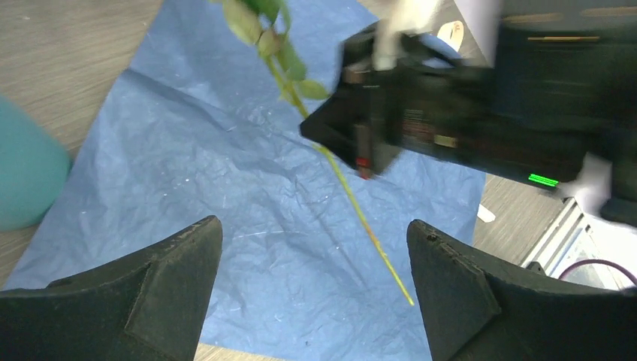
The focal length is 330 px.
Depth reading at the teal vase at pixel (23, 177), in cm? Return JSON. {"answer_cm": 23.0}
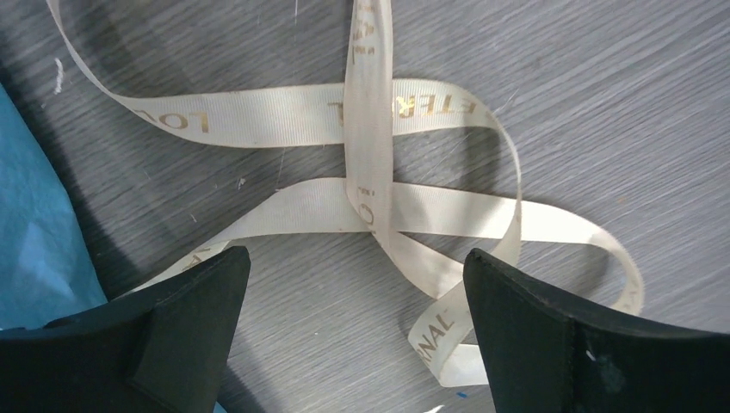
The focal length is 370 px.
Depth reading at the cream ribbon at pixel (379, 112), in cm? Return JSON. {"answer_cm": 14.3}
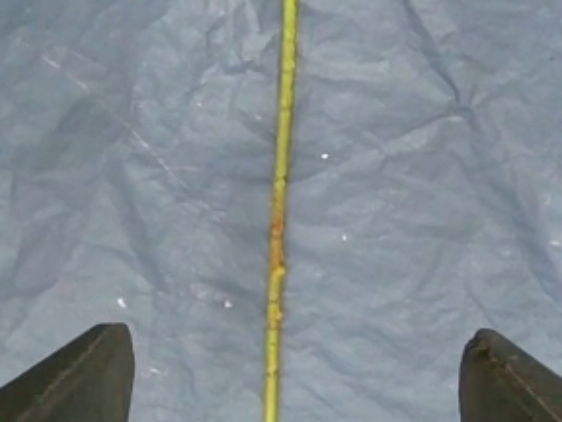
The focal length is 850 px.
Depth reading at the bare green stalk at pixel (280, 217), in cm? Return JSON. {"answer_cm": 32.9}
